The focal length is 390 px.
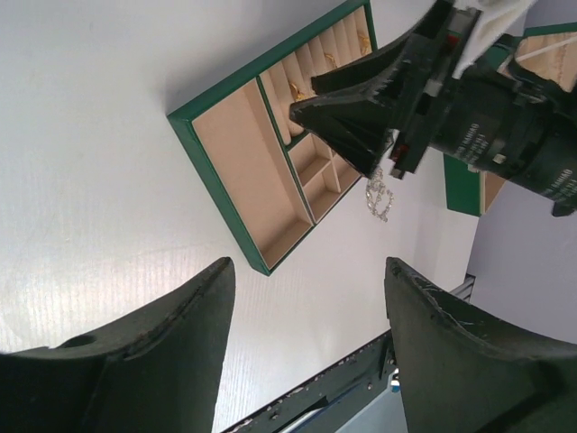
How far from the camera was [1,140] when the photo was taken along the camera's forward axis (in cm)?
20.6

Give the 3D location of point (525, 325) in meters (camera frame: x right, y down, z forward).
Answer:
(0.535, 0.246, 0.835)

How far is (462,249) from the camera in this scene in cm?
78.2

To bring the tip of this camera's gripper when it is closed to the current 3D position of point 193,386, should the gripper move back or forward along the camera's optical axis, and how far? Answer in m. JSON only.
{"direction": "back", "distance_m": 0.052}

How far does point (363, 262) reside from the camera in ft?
1.65

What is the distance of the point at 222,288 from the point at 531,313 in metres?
0.92

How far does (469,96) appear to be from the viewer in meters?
0.21

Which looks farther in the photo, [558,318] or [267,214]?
[558,318]

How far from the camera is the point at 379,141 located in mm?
254

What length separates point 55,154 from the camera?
224 mm

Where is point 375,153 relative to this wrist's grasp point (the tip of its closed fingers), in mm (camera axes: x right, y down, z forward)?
(51, -61, 110)

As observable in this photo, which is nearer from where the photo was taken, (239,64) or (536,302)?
(239,64)

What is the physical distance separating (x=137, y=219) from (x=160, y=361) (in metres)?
0.21

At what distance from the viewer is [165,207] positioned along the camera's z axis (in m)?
0.28

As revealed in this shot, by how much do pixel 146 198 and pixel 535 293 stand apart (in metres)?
0.86

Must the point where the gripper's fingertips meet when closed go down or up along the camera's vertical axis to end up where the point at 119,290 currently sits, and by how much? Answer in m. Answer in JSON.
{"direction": "down", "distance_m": 0.032}

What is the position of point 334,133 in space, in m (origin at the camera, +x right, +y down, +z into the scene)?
(0.033, -0.059, 0.274)

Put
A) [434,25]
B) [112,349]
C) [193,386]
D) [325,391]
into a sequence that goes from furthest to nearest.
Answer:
[325,391] > [434,25] > [193,386] > [112,349]

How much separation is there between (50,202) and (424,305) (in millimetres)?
219

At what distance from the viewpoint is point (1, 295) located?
0.734 feet

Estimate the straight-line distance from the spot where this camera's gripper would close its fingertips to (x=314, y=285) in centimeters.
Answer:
29.2

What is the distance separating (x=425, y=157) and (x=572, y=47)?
291 mm

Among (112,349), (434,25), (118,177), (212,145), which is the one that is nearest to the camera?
(112,349)

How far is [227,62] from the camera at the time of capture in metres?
0.28

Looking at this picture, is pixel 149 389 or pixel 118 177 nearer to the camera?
pixel 149 389

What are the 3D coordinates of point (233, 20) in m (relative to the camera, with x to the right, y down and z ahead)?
(-0.039, -0.140, 0.280)

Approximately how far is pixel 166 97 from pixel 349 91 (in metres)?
0.12
